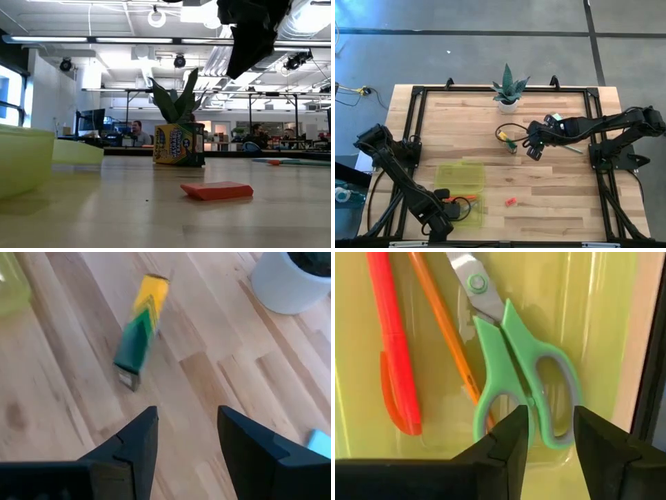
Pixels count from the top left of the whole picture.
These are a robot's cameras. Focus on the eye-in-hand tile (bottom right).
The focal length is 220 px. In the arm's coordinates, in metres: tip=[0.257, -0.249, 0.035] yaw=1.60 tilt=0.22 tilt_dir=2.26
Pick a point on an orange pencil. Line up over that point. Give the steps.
Orange pencil: pixel (443, 328)
Spot straight below the gripper: (540, 395)
Error right in the picture ≈ -0.057 m
Error up in the picture ≈ 0.043 m
Picture right, in the arm's axes = (cos(yaw), sin(yaw)) = (cos(1.60), sin(1.60)) = (-0.029, 1.000)
Picture up, in the arm's axes = (-sin(yaw), cos(yaw)) = (-1.000, -0.029)
Move = error right × picture right + error up × picture up = -0.057 × (-0.029, 1.000) + 0.043 × (-1.000, -0.029) = (-0.041, -0.058) m
New position = tip + move = (0.257, -0.249) + (-0.041, -0.058) = (0.216, -0.307) m
Distance to move = √((-0.041)² + (-0.058)²) = 0.071 m
Already lined up (within 0.02 m)? 0.071 ≥ 0.02, so no
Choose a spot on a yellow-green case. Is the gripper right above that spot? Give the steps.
Yellow-green case: pixel (602, 314)
Spot straight below the gripper: (540, 395)
Error right in the picture ≈ 0.047 m
Error up in the picture ≈ 0.052 m
Picture right, in the arm's axes = (cos(yaw), sin(yaw)) = (cos(1.60), sin(1.60)) = (-0.029, 1.000)
Picture up, in the arm's axes = (-sin(yaw), cos(yaw)) = (-1.000, -0.029)
Move = error right × picture right + error up × picture up = 0.047 × (-0.029, 1.000) + 0.052 × (-1.000, -0.029) = (-0.053, 0.045) m
New position = tip + move = (0.257, -0.249) + (-0.053, 0.045) = (0.204, -0.204) m
Distance to move = √((-0.053)² + 0.045²) = 0.070 m
Lined up (within 0.02 m)? 0.070 ≥ 0.02, so no
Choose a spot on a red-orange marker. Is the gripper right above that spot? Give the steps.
Red-orange marker: pixel (391, 355)
Spot straight below the gripper: (540, 395)
Error right in the picture ≈ -0.086 m
Error up in the picture ≈ 0.028 m
Picture right, in the arm's axes = (cos(yaw), sin(yaw)) = (cos(1.60), sin(1.60)) = (-0.029, 1.000)
Picture up, in the arm's axes = (-sin(yaw), cos(yaw)) = (-1.000, -0.029)
Move = error right × picture right + error up × picture up = -0.086 × (-0.029, 1.000) + 0.028 × (-1.000, -0.029) = (-0.026, -0.087) m
New position = tip + move = (0.257, -0.249) + (-0.026, -0.087) = (0.231, -0.336) m
Distance to move = √((-0.026)² + (-0.087)²) = 0.091 m
Lined up (within 0.02 m)? 0.091 ≥ 0.02, so no
